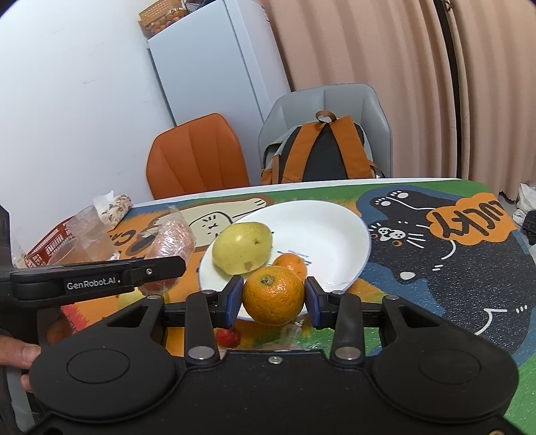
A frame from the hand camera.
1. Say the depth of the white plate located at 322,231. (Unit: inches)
13.1
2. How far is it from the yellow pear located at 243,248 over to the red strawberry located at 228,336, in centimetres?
10.3
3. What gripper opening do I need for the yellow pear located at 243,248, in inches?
2.9
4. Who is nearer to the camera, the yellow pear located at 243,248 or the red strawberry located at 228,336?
red strawberry
